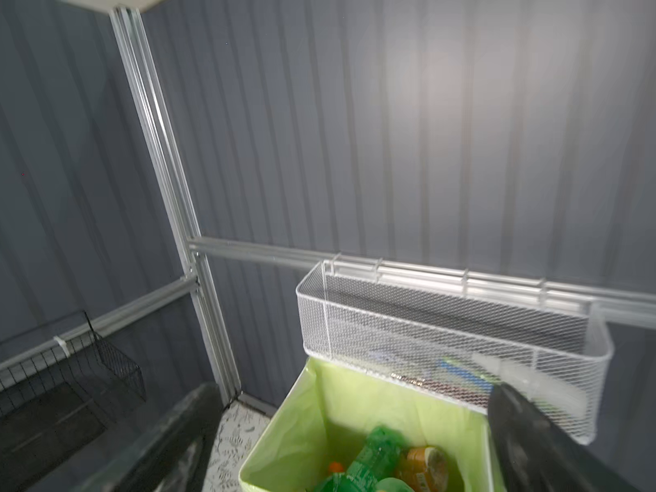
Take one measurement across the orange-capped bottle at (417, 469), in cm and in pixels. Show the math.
True span: about 8.5 cm
Opposite edges: (396, 469), (448, 469)
Span in pixels = 448 - 396 = 52 px
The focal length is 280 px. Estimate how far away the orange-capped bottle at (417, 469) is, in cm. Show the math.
Depth = focal length * true span / span in pixels = 280 * 8.5 / 52 = 45.8 cm
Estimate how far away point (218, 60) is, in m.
0.510
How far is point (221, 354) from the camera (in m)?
0.818
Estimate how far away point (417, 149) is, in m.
0.396
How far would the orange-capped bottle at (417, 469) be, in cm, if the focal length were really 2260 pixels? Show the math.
Depth = focal length * true span / span in pixels = 2260 * 8.5 / 52 = 369.4 cm
